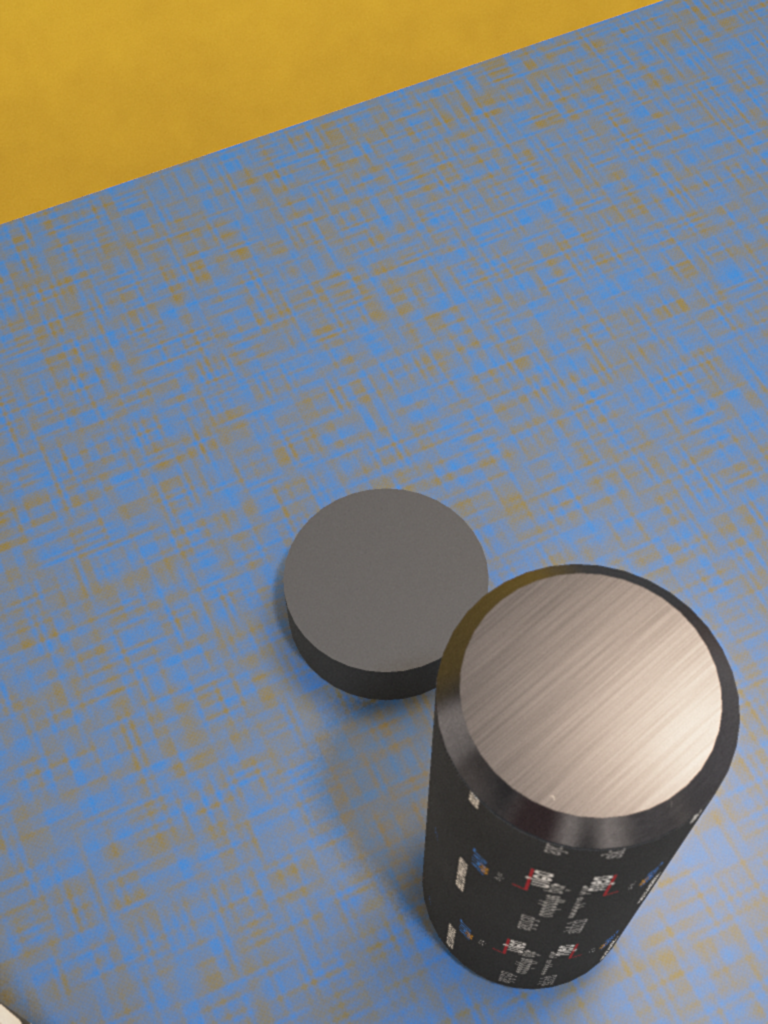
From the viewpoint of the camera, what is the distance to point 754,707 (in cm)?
37.3

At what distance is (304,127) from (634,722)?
315 millimetres

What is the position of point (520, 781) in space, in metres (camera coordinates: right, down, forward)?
(0.023, 0.045, 0.224)

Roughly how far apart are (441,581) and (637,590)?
0.431 ft

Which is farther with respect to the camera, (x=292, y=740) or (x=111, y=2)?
(x=111, y=2)

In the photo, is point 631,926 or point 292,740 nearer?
point 631,926

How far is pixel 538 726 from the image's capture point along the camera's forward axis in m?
0.229

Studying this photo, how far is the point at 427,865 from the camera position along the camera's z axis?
0.312 metres

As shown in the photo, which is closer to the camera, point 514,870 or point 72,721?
point 514,870

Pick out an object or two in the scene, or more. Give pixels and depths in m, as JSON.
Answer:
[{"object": "can", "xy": [567, 766], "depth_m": 0.226}]

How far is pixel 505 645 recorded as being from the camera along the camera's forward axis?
237 mm

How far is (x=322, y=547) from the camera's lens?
0.375 meters

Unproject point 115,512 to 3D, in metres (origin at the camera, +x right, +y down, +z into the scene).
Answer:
(-0.081, 0.000, 0.405)

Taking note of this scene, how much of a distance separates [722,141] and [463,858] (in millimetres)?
311

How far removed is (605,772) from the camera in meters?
0.225

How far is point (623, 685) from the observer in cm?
23.3

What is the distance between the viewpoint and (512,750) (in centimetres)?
22.7
